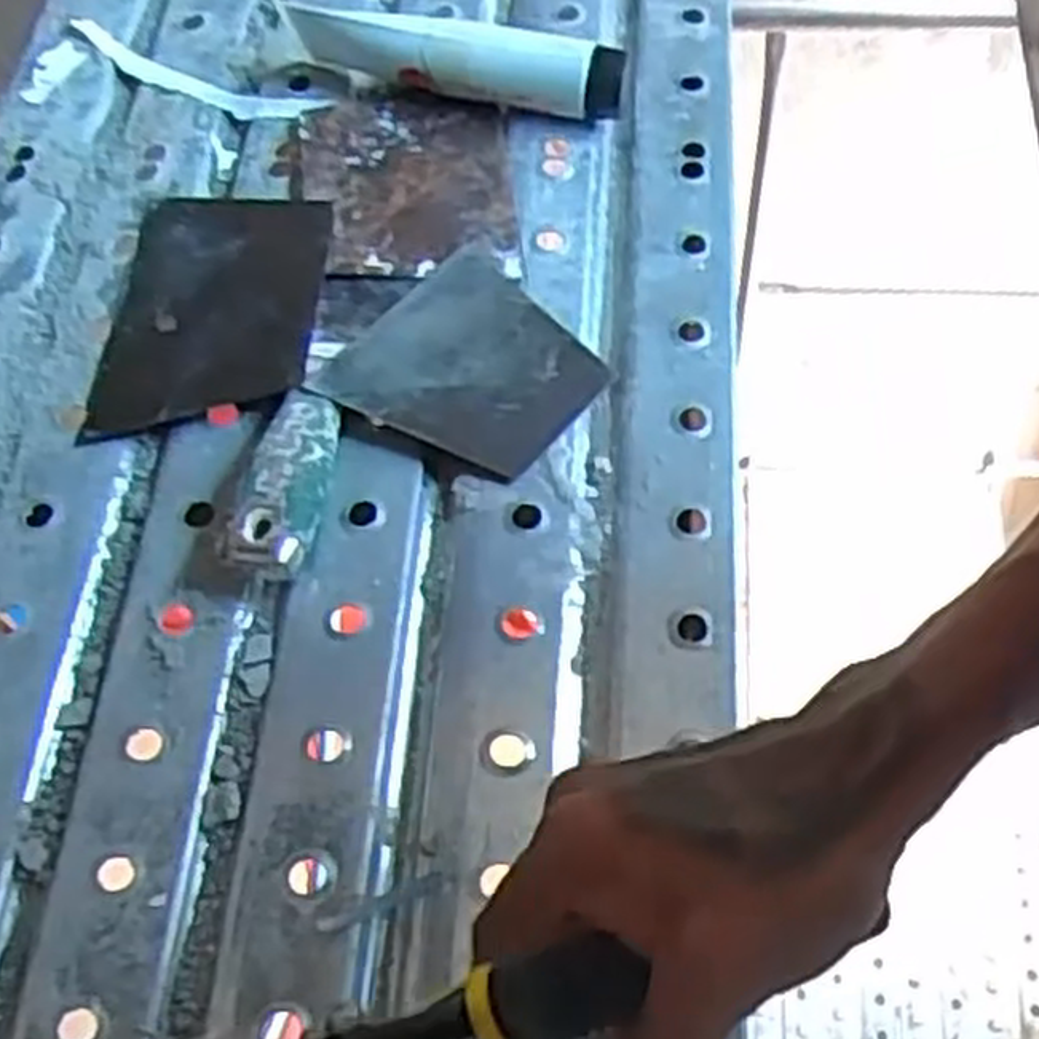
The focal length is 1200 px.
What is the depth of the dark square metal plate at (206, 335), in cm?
54.6
